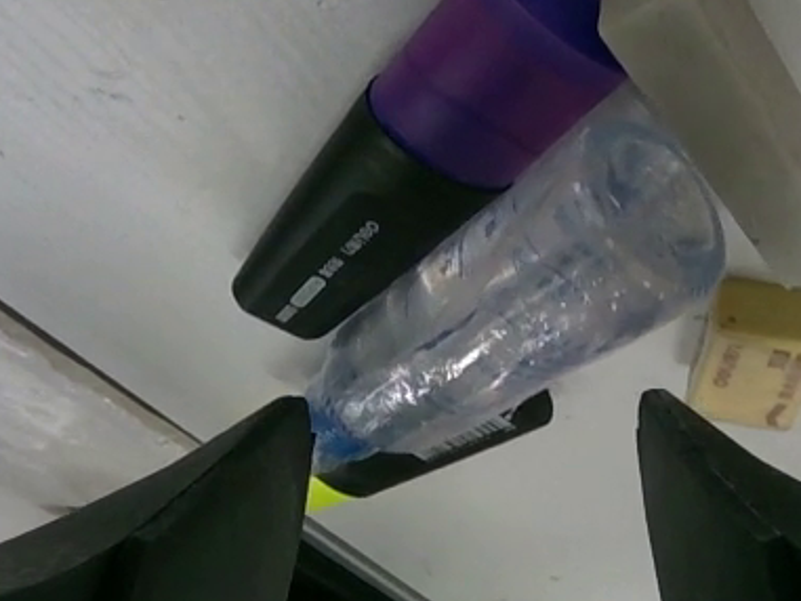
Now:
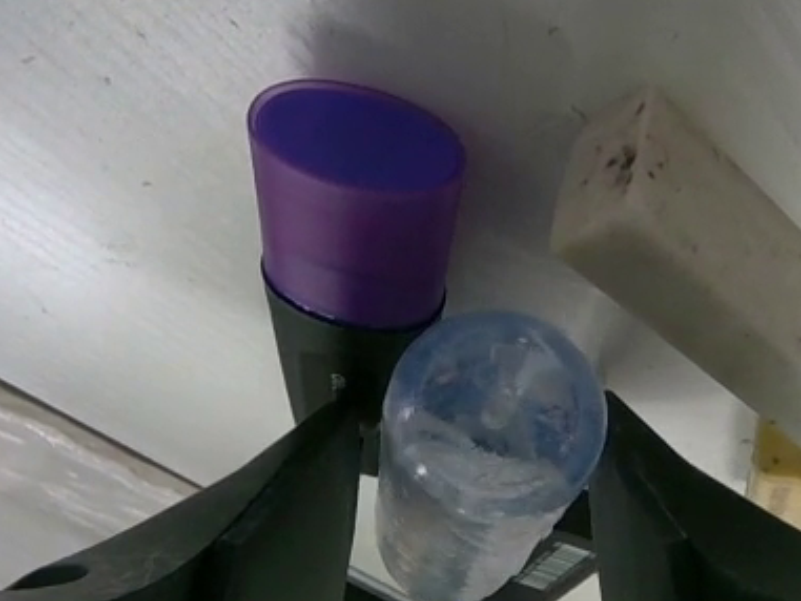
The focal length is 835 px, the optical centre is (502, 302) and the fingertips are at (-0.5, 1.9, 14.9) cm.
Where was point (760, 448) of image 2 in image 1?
[717, 308]
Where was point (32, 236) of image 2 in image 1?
[13, 56]
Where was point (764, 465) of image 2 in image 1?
[721, 322]
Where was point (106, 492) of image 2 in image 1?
[10, 392]
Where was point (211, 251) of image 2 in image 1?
[210, 84]
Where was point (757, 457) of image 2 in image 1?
[715, 316]
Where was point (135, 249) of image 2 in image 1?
[126, 77]
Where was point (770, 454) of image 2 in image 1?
[727, 313]
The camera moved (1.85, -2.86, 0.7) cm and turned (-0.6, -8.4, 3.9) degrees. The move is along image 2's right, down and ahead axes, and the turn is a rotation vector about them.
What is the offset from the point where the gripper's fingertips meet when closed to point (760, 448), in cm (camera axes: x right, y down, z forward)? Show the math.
Match in image 1: (717, 308)
Lens distortion: small
With the camera's turn undone = (717, 308) rotated by (0.6, 8.4, -3.9) degrees = (853, 280)
Parallax in y = 280 - 448 = -168 px
Pixels from centre = 280 - 302 = -22 px
Depth = (focal length · move down - pixels from centre · move ahead) / parallax = (835 · (-2.86) - (-22) · 0.7) / (-168) = (-2388.1 - (-15.4)) / (-168) = -2372.7 / (-168) = 14.1 cm
Right of the camera = (x - centre x) · depth / focal length = (760 - 502) · 14.1 / 835 = 4.4 cm
Down from the camera = (y - centre y) · depth / focal length = (448 - 302) · 14.1 / 835 = 2.5 cm
Offset = (right, down, depth) - fingertips = (4.4, 2.5, 14.1) - (-0.5, 1.9, 14.9) = (4.9, 0.6, -0.8) cm
Would closing now pinch that exact spot? maybe
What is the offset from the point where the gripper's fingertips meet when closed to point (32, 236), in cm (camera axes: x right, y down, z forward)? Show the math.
Match in image 1: (13, 56)
Lens distortion: small
With the camera's turn undone = (13, 56) rotated by (0.6, 8.4, -3.9) degrees = (150, 92)
Parallax in y = 92 - 236 = -144 px
Pixels from centre = 92 - 302 = -210 px
Depth = (focal length · move down - pixels from centre · move ahead) / parallax = (835 · (-2.86) - (-210) · 0.7) / (-144) = (-2388.1 - (-147)) / (-144) = -2241.1 / (-144) = 15.6 cm
Right of the camera = (x - centre x) · depth / focal length = (32 - 502) · 15.6 / 835 = -8.8 cm
Down from the camera = (y - centre y) · depth / focal length = (236 - 302) · 15.6 / 835 = -1.2 cm
Offset = (right, down, depth) - fingertips = (-8.8, -1.2, 15.6) - (-0.5, 1.9, 14.9) = (-8.3, -3.1, 0.7) cm
Would closing now pinch that exact spot? no
